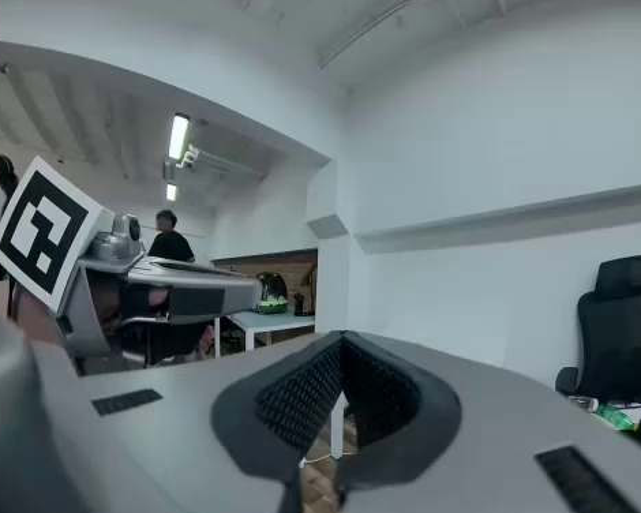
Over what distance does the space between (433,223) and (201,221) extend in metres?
6.577

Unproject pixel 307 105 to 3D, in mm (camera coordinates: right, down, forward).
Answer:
(-150, -1317, 1541)

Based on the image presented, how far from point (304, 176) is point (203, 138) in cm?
201.8

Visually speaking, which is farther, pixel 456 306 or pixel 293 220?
pixel 293 220

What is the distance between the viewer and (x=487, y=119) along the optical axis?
0.834 m

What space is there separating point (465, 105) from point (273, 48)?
5.604 feet

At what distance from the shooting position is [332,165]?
1679 millimetres

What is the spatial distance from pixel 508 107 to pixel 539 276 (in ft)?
3.340

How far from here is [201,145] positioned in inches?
120.57

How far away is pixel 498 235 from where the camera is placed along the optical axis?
943mm

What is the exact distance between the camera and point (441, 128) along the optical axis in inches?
42.49

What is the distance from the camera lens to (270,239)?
2956mm

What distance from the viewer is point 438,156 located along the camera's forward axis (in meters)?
1.103

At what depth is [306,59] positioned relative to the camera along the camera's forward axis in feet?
4.958

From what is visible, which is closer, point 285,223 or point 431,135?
point 431,135

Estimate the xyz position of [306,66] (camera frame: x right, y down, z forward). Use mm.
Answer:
(-201, -1821, 1517)

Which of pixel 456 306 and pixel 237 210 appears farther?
pixel 237 210
